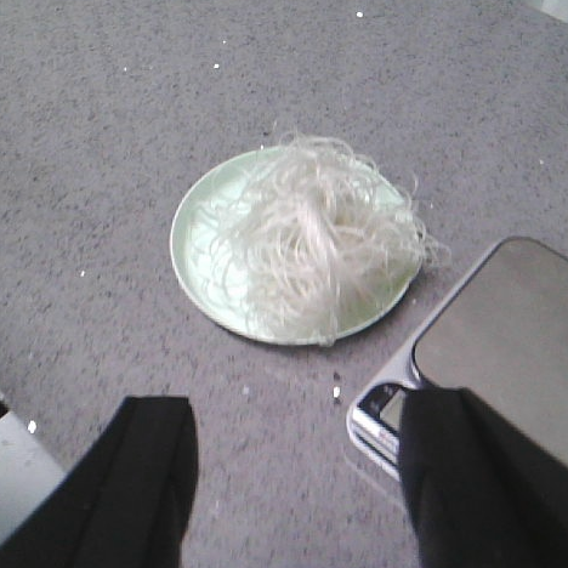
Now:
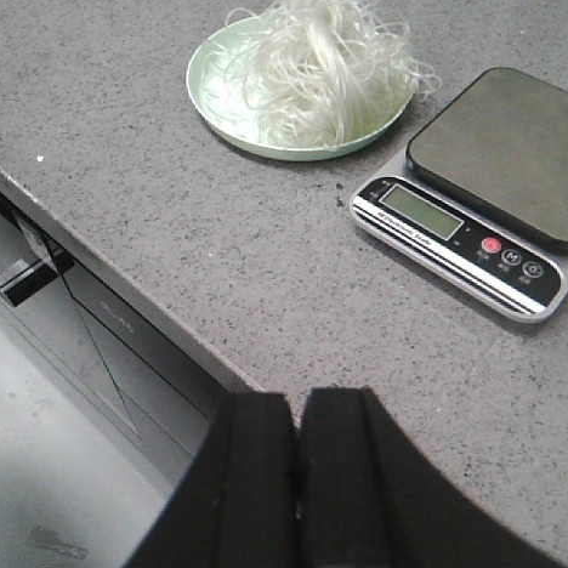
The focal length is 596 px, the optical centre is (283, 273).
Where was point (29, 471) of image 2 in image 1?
hidden
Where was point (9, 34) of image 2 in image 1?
out of view
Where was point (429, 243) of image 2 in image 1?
hidden
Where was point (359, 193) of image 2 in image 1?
[358, 404]
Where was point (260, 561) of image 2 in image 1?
on the gripper
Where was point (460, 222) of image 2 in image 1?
hidden
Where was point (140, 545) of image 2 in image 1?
on the gripper
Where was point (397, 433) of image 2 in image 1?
on the gripper
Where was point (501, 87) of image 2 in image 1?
[517, 265]
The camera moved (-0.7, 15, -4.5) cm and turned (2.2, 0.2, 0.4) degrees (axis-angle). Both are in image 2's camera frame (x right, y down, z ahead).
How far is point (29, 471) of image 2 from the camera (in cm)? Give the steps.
In image 1: hidden, so can't triangulate
Depth ≈ 117.0 cm
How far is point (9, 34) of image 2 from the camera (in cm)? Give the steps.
In image 1: out of view, so can't triangulate
Depth ≈ 55.5 cm
